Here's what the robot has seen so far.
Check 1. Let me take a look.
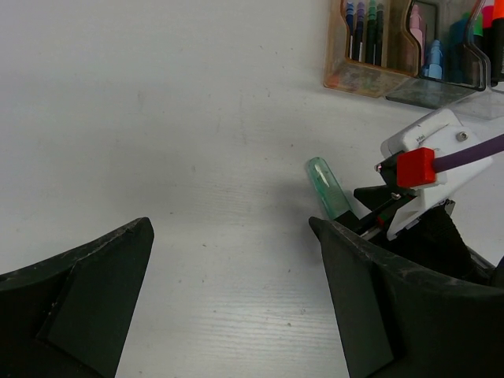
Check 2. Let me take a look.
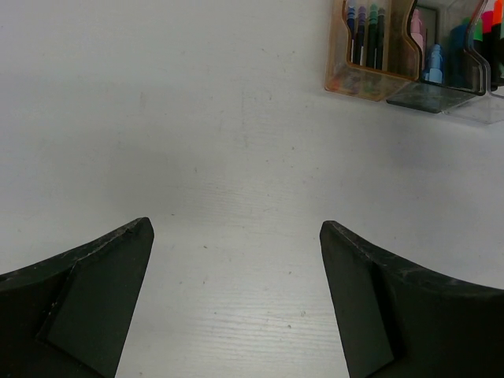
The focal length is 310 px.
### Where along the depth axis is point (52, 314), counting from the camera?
Approx. 0.075 meters.

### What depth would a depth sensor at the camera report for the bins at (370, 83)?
Approx. 0.335 meters.

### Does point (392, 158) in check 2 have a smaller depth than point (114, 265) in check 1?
No.

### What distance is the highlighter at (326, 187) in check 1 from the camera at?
Approx. 0.338 meters.

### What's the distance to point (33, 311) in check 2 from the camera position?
Approx. 0.068 meters.

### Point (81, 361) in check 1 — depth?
Approx. 0.088 meters.

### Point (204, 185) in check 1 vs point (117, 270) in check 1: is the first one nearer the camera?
No.

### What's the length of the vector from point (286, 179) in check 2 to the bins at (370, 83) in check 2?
Approx. 0.139 meters.

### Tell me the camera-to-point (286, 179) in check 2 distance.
Approx. 0.345 meters.

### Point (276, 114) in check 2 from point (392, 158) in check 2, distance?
Approx. 0.150 meters.

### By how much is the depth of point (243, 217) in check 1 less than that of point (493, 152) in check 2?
0.065 meters.

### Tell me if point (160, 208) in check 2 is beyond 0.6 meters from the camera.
No.

